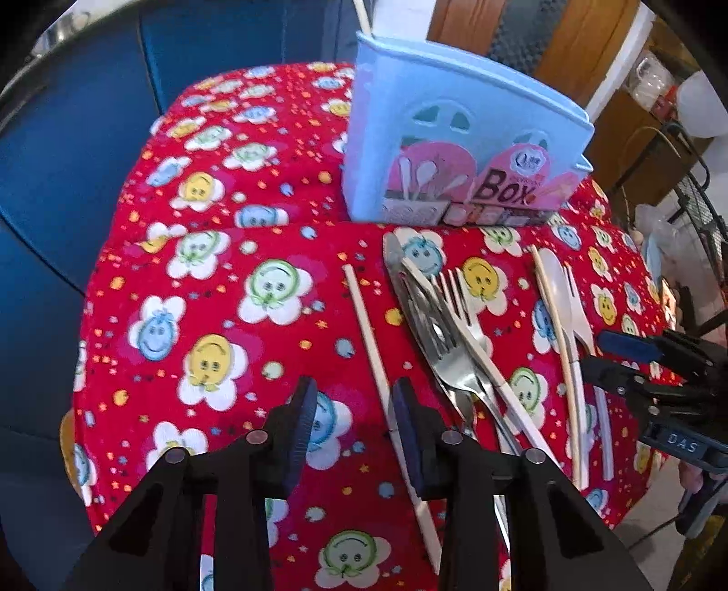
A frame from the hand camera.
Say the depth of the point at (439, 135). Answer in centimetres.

~11.5 cm

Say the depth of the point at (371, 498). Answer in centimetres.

~11.2 cm

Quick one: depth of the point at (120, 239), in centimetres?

~15.0 cm

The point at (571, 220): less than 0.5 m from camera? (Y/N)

Y

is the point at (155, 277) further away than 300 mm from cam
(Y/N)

N

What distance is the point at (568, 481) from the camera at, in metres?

~0.051 m

